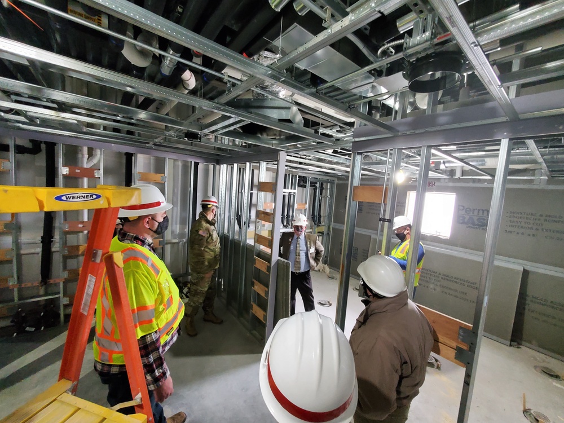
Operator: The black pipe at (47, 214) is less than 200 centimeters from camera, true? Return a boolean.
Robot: false
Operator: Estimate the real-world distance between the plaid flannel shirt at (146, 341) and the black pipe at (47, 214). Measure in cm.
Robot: 237.8 centimeters
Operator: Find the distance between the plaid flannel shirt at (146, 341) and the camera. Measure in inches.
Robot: 60.1 inches
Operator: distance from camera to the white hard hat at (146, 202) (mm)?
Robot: 1703 millimeters
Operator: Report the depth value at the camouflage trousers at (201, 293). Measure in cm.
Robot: 312.1 centimeters
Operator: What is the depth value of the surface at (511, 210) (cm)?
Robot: 352.4 centimeters
